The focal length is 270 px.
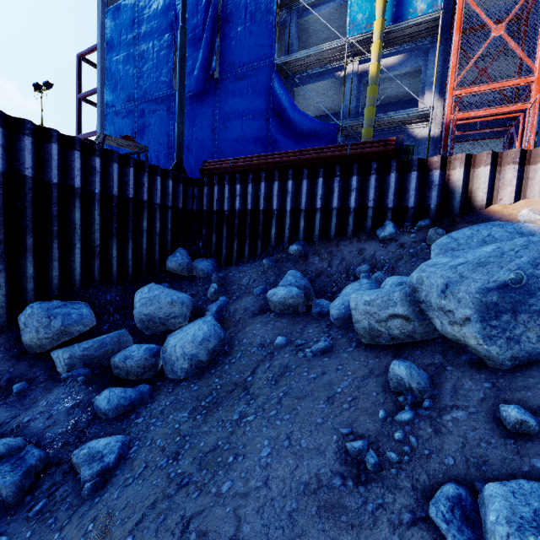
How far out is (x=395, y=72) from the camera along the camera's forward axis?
14.2 m

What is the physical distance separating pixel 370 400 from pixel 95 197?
812 cm

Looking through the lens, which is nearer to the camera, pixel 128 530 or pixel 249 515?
pixel 249 515

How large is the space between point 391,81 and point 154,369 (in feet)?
62.5

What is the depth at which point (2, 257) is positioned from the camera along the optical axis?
19.1 ft

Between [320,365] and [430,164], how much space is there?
244 inches

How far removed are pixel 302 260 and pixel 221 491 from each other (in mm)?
6132

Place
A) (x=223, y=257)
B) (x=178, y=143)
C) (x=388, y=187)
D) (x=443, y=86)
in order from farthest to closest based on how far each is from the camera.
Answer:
(x=443, y=86)
(x=178, y=143)
(x=223, y=257)
(x=388, y=187)

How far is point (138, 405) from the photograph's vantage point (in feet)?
14.6

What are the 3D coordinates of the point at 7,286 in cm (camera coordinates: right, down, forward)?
(-580, 36, 596)

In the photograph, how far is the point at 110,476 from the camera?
325 cm

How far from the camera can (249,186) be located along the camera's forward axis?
9.32 meters

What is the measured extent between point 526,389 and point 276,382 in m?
2.50

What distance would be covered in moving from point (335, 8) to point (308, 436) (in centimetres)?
2159

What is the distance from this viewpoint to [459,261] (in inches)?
113

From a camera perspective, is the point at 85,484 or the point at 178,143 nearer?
the point at 85,484

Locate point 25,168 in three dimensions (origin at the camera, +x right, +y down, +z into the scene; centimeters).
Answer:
(-545, -227, 602)

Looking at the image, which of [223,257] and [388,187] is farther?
[223,257]

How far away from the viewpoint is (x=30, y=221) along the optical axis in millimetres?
6184

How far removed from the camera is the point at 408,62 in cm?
1383

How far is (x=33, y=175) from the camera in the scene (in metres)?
6.18

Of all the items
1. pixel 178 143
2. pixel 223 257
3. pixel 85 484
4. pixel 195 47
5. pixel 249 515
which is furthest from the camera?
pixel 195 47

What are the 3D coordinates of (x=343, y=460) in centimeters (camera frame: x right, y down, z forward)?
(61, 157, 223)
